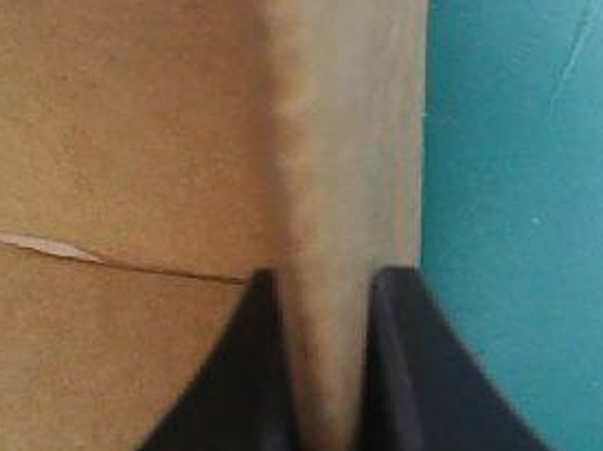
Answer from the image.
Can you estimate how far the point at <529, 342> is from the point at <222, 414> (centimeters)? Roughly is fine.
18
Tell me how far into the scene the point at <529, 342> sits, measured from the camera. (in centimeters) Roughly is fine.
26
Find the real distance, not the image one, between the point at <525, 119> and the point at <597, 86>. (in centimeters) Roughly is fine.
2
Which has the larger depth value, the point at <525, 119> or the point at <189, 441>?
point at <525, 119>
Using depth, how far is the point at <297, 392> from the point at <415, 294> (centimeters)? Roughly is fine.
2
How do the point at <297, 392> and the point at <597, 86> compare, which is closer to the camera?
point at <297, 392>
